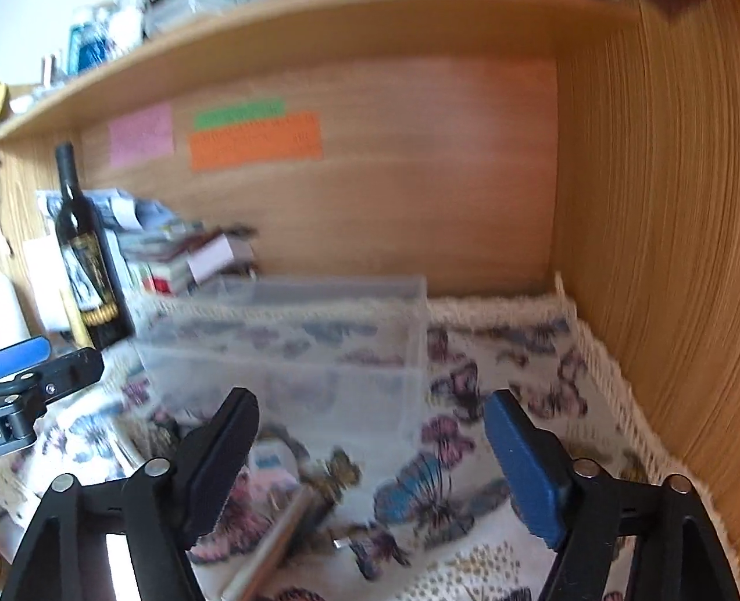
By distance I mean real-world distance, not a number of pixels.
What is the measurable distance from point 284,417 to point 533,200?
40.0cm

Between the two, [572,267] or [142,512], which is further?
[572,267]

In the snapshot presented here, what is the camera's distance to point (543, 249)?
45.7 cm

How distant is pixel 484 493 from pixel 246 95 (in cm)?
51.9

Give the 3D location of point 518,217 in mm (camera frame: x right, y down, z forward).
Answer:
(200, -112, 445)

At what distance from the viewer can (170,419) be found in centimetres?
25.5

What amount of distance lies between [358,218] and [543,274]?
0.28 m

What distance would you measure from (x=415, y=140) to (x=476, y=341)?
260mm

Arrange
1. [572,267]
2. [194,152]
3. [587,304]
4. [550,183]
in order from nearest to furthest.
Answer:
1. [587,304]
2. [572,267]
3. [550,183]
4. [194,152]

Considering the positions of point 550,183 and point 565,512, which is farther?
point 550,183

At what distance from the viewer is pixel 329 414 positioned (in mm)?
264

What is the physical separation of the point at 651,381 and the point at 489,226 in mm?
301

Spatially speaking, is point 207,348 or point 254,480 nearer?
point 254,480

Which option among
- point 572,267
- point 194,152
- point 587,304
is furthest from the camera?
point 194,152

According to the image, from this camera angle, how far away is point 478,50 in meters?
0.34

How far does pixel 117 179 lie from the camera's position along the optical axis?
485 millimetres

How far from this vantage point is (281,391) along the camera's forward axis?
259mm

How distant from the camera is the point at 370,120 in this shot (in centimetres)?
41.8

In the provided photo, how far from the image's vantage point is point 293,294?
16.77 inches

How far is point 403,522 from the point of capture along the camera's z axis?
0.649 feet

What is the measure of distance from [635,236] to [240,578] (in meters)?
0.37

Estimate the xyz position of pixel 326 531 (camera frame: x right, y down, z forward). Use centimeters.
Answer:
(-2.7, 14.6, 19.3)

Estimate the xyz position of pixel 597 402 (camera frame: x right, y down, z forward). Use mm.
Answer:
(210, 93, 273)
